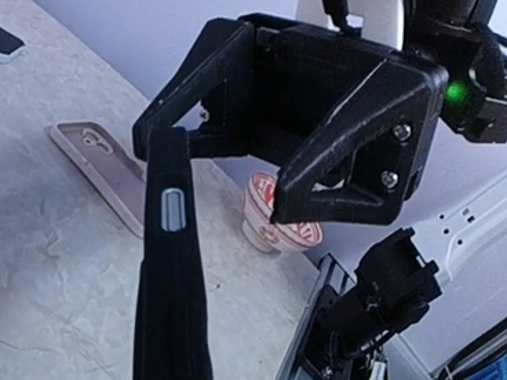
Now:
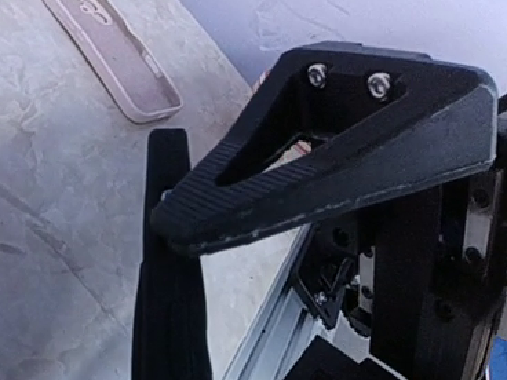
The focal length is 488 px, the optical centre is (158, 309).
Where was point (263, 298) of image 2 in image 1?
[274, 377]
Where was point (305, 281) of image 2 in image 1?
[311, 359]
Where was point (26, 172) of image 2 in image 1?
[56, 290]
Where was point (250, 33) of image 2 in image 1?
hidden
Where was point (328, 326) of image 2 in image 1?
out of view
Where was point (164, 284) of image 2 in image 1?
on the gripper
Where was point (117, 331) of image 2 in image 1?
out of view
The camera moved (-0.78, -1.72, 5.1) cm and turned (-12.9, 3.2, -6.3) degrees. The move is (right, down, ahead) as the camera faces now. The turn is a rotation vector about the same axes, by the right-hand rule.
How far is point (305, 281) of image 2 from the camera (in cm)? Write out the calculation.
Match in image 1: (311, 359)
Lens distortion: too large to triangulate
Estimated depth ≈ 43.6 cm
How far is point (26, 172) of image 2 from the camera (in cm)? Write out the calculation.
Match in image 1: (56, 290)
Lens distortion: too large to triangulate
Estimated depth ≈ 26.9 cm
